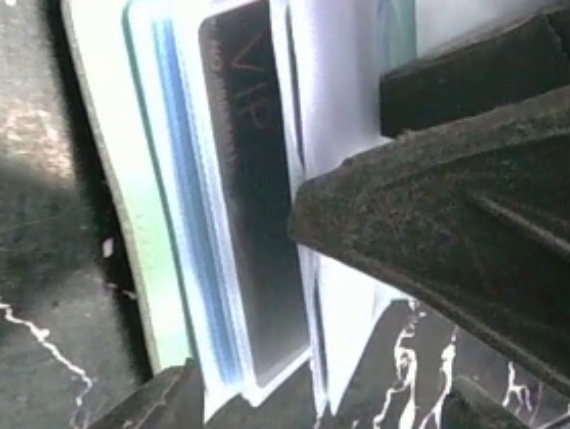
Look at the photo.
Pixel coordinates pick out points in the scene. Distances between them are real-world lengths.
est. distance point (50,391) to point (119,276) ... 3 centimetres.
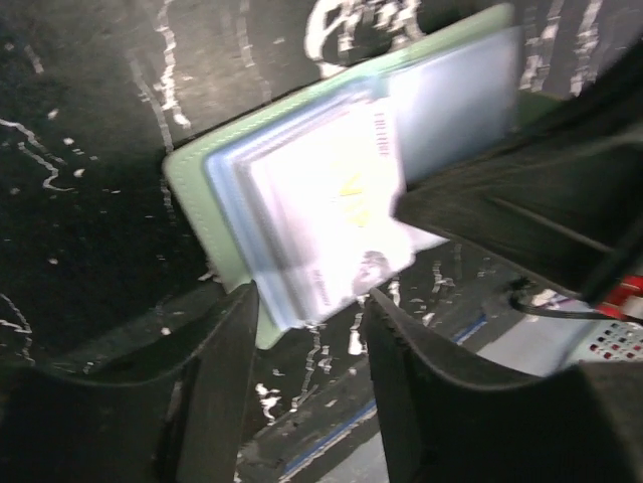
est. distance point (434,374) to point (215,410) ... 5 centimetres.
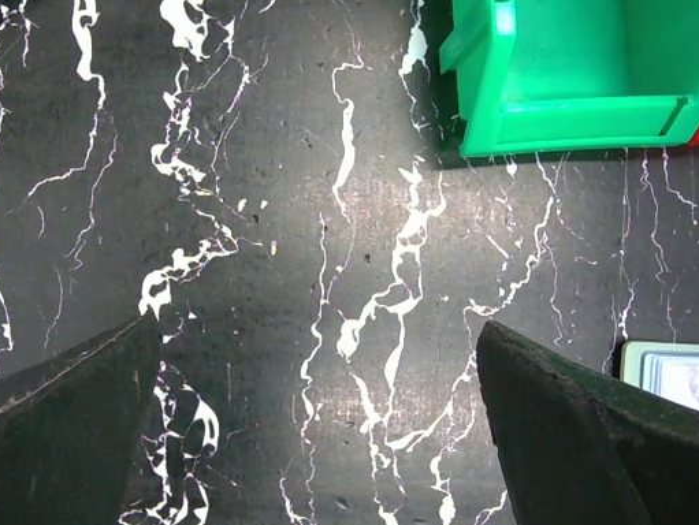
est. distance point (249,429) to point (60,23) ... 24 centimetres.
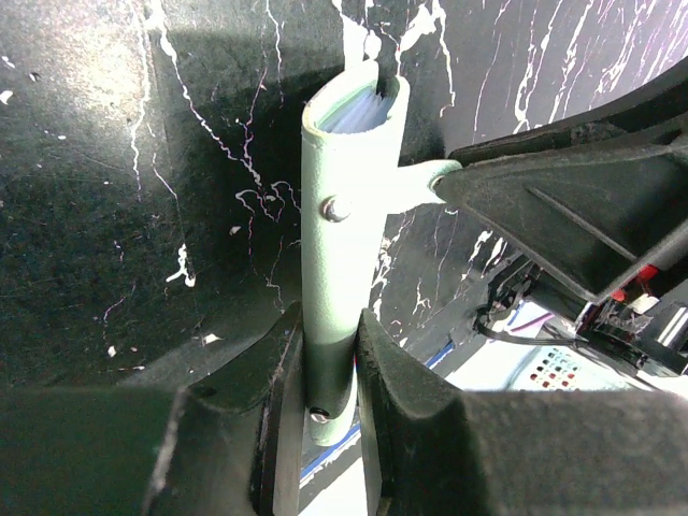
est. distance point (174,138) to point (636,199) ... 15 centimetres.
